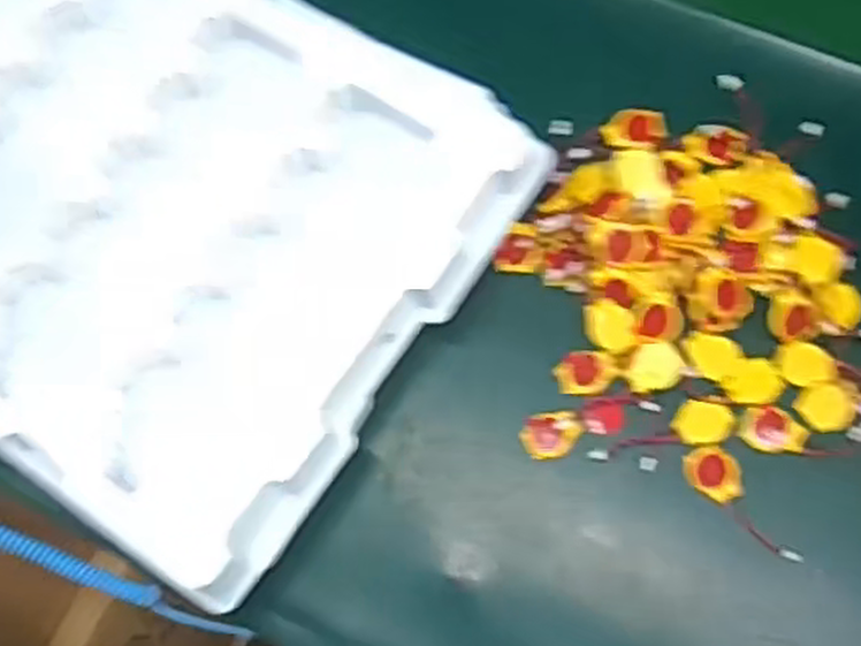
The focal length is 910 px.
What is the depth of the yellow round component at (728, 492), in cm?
39.8
